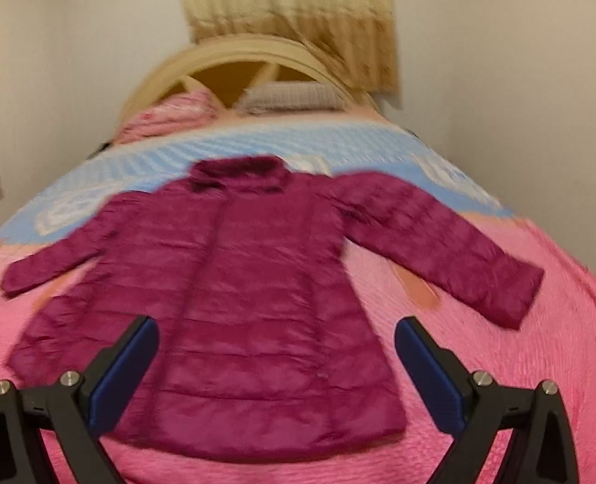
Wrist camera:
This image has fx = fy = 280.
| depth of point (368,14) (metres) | 1.36 |
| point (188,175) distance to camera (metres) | 0.57 |
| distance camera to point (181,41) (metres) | 1.48 |
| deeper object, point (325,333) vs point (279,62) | point (279,62) |
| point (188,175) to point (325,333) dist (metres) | 0.46 |
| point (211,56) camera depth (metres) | 1.53 |
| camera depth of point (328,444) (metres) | 0.18 |
